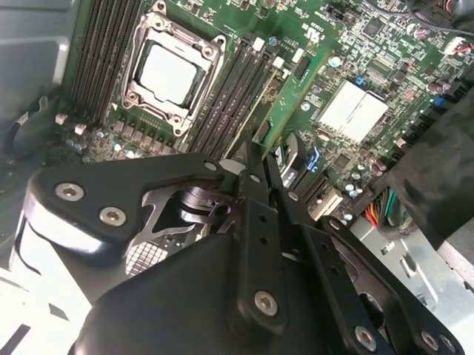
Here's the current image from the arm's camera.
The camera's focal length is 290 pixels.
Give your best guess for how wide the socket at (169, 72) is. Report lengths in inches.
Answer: Around 2.9 in across.
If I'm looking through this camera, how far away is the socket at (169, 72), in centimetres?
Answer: 25.9 cm.
